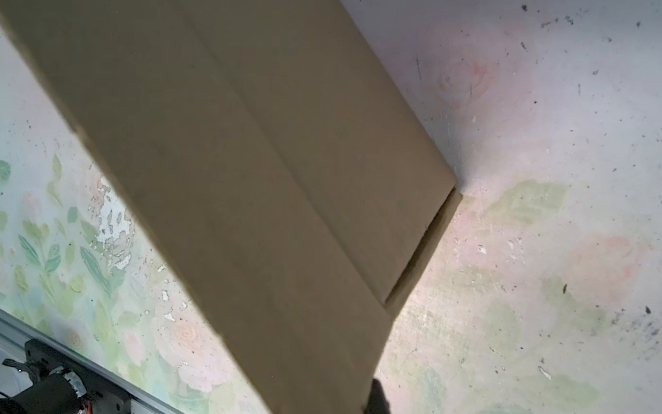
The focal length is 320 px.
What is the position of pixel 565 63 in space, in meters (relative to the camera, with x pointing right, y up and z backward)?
(0.146, 0.083, -0.191)

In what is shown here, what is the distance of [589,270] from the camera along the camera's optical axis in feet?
0.679

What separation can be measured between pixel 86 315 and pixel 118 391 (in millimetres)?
104

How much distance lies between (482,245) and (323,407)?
0.193 m

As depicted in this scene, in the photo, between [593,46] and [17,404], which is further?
[17,404]

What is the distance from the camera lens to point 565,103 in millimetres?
195

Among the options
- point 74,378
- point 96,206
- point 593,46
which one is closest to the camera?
point 593,46

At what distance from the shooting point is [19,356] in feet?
1.804

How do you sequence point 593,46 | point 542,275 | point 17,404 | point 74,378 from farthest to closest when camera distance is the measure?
point 74,378 > point 17,404 > point 542,275 > point 593,46

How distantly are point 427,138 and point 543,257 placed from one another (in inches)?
4.44

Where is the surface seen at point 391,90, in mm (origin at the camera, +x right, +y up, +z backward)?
(44, 75, -224)

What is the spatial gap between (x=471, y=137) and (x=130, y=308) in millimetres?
422

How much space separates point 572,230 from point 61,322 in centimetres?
61.8

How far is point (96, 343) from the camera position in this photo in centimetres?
46.2

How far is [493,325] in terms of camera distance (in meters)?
0.240

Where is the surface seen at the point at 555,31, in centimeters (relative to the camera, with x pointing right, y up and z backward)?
(13.9, 10.1, -19.0)

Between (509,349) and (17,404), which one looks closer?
(509,349)

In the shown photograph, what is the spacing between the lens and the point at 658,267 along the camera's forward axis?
19.1cm

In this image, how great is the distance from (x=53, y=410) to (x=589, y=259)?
0.621m

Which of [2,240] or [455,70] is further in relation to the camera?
[2,240]

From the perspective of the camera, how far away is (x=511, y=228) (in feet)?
0.728

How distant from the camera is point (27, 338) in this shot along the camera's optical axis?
0.527 meters

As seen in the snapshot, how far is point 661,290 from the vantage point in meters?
0.192
